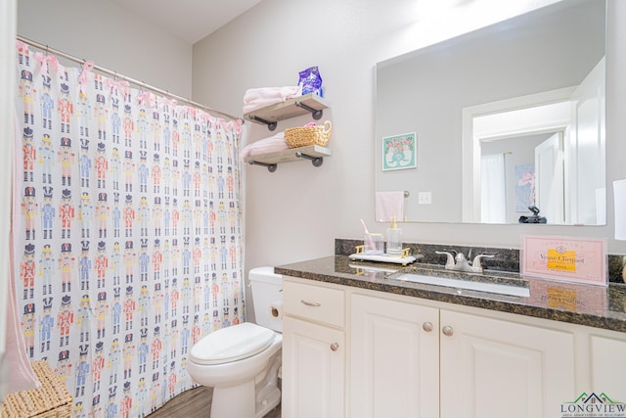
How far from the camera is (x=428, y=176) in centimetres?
156

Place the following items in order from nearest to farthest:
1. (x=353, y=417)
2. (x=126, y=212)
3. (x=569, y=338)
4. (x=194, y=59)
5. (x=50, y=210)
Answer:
(x=569, y=338), (x=353, y=417), (x=50, y=210), (x=126, y=212), (x=194, y=59)

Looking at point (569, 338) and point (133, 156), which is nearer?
point (569, 338)

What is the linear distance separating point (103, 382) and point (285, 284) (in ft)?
3.72

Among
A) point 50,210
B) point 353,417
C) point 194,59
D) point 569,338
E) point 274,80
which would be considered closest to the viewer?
point 569,338

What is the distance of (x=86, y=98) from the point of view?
4.93ft

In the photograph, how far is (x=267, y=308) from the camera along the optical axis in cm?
190

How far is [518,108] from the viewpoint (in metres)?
1.32

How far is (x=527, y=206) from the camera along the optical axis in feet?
4.29

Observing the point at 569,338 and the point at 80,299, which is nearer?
the point at 569,338

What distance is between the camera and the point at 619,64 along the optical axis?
1.12 m

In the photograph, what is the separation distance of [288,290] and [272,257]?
856 mm

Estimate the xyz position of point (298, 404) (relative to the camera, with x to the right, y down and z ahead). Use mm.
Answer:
(-63, 869, 1305)

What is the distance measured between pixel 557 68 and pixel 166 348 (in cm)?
249

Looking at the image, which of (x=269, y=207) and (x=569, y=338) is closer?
(x=569, y=338)

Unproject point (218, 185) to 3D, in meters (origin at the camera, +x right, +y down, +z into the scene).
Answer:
(-0.68, -0.17, 2.13)

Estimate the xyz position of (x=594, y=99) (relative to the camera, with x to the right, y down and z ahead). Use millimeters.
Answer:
(1128, -440, 1178)

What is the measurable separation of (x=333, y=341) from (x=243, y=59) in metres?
2.23

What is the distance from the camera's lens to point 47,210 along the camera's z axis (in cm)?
137

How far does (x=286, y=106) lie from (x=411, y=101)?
750 millimetres

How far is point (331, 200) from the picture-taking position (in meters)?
1.88

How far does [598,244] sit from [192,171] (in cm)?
207

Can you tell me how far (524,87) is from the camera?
1308 millimetres
